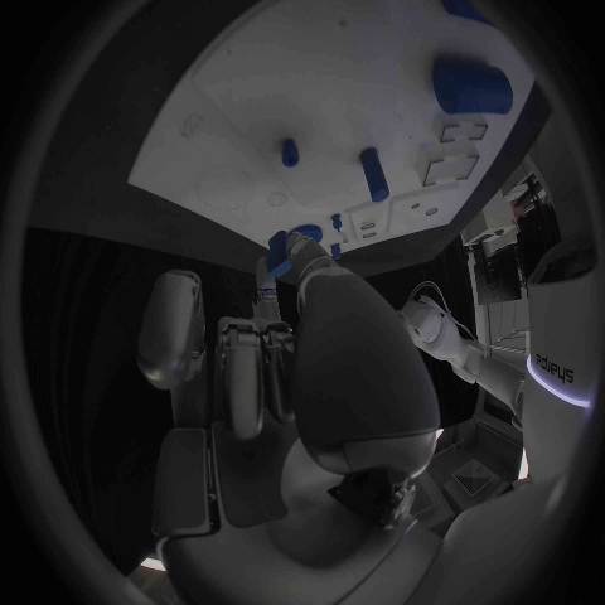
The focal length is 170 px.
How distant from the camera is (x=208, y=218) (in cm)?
19.8

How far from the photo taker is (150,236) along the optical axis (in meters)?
0.194

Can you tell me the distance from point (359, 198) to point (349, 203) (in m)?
0.016

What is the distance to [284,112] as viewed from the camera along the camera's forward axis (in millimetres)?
87

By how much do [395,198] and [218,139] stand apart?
9.09 inches

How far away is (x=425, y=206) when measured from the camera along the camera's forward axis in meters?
0.212

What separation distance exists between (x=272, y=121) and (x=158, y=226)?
20.3 cm

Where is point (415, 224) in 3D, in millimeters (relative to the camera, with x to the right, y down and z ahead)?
(235, -124, 282)

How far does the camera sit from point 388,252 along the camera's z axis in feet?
1.498

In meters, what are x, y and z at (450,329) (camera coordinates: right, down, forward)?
(0.419, 0.062, 0.354)

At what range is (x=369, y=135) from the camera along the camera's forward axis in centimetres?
10.6

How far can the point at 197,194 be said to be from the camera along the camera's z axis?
15.3cm

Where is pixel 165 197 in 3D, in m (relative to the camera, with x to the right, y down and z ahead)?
(-0.147, -0.092, 0.139)

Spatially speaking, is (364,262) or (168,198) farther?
(364,262)

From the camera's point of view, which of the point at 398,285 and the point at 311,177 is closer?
the point at 311,177

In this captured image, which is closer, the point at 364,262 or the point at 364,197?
the point at 364,197

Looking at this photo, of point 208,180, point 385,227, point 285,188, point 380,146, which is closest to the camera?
point 380,146

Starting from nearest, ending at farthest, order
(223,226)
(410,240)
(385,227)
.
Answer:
(223,226)
(385,227)
(410,240)

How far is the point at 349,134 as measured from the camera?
106mm

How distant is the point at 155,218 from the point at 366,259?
0.513 metres

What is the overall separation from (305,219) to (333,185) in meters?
0.087

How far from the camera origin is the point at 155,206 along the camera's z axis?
14.9 centimetres

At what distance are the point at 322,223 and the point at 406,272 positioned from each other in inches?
47.02
